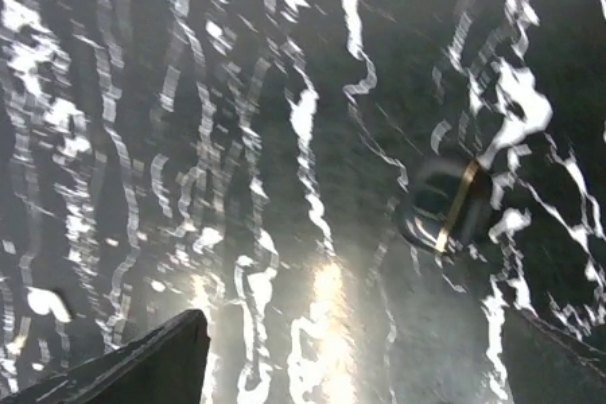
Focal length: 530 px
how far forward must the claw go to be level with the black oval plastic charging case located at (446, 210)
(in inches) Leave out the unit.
4.3

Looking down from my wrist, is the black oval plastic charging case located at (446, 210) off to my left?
No.

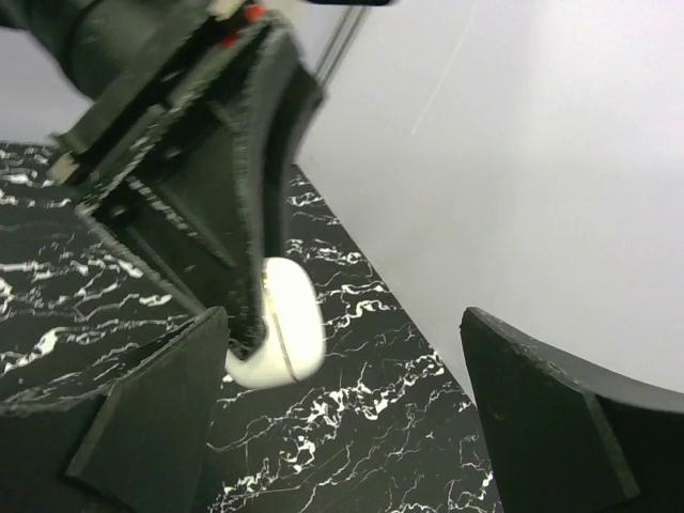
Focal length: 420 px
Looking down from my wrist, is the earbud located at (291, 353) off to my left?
Yes.

